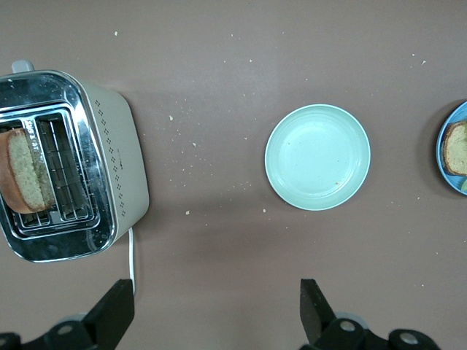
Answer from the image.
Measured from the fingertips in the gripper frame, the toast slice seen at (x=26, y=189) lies 24.0 cm left, 3.3 cm up and 17.4 cm forward.
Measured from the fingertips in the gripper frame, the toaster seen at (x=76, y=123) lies 19.0 cm left, 11.4 cm up and 20.0 cm forward.
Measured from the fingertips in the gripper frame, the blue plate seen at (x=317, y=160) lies 16.6 cm right, 6.3 cm up and 38.8 cm forward.
